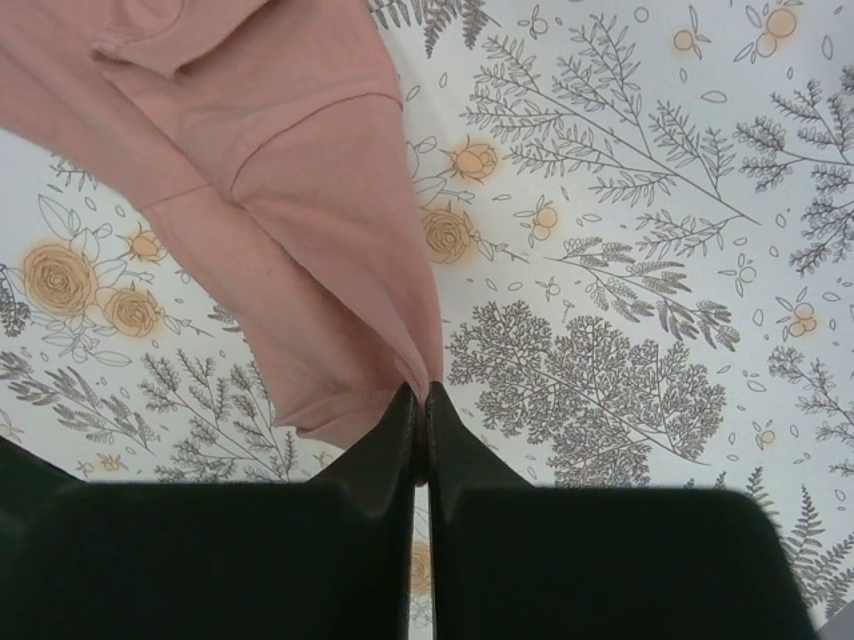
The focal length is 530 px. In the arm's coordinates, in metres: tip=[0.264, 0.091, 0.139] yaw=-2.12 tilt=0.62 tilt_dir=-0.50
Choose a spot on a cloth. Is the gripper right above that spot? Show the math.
Cloth: pixel (242, 119)
Spot straight below the gripper: (434, 302)
Error right in the image ≈ -0.087 m
Error up in the image ≈ 0.088 m
Image right, in the arm's axes = (cos(yaw), sin(yaw)) = (cos(-2.12), sin(-2.12)) = (-0.522, -0.853)
Image up, in the arm's axes = (-sin(yaw), cos(yaw)) = (0.853, -0.522)
Move = error right × image right + error up × image up = -0.087 × (-0.522, -0.853) + 0.088 × (0.853, -0.522) = (0.120, 0.028) m
Target = tip + move = (0.264, 0.091) + (0.120, 0.028) = (0.384, 0.119) m
Length of the move = √(0.120² + 0.028²) = 0.123 m
Lined up (within 0.02 m)? 0.123 ≥ 0.02, so no
